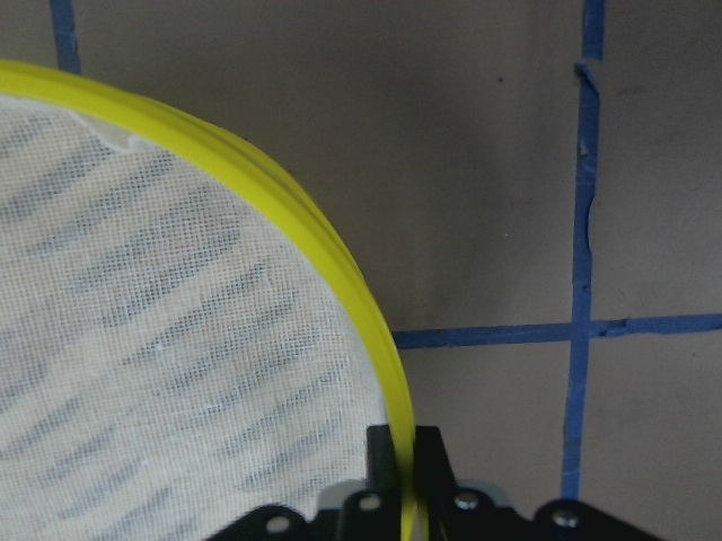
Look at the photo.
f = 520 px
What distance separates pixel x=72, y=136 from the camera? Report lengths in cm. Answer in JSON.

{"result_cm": 13.6}

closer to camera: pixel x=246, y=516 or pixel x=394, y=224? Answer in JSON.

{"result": "pixel x=246, y=516"}

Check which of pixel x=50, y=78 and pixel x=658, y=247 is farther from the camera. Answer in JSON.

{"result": "pixel x=658, y=247"}

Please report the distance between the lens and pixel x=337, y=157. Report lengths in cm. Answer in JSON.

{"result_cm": 25.0}

